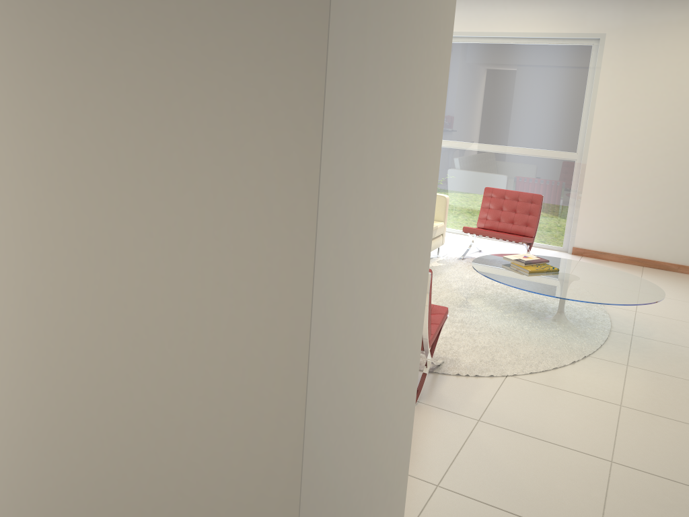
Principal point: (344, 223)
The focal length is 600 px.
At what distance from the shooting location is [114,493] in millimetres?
1848

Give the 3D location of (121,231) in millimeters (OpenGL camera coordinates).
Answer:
(-621, -22, -1659)

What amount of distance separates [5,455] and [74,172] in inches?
44.2

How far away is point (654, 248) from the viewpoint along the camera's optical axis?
7.15 meters

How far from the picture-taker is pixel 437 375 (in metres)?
3.92

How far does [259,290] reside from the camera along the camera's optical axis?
1.46 meters

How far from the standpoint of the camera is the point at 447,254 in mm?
7130

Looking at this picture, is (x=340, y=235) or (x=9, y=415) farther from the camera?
(x=9, y=415)

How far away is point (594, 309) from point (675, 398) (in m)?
1.67

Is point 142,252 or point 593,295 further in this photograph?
point 593,295

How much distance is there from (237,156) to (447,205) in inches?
219

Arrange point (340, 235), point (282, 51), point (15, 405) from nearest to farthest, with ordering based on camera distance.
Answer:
point (282, 51) → point (340, 235) → point (15, 405)

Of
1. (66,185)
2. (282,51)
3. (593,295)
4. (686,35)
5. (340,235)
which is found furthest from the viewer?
(686,35)

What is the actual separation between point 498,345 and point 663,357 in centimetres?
126

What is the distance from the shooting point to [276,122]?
1.37m

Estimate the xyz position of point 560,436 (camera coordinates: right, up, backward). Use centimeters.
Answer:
(119, -117, -328)

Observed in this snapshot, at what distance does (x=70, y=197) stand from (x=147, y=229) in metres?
0.31

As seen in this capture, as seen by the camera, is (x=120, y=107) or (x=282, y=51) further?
(x=120, y=107)

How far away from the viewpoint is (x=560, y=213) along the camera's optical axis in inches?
302

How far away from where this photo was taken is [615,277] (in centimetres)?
508

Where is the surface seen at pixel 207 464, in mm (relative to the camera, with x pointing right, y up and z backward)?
(-376, -661, -1635)

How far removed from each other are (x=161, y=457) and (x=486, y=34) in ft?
23.4

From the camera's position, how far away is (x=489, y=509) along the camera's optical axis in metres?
2.64
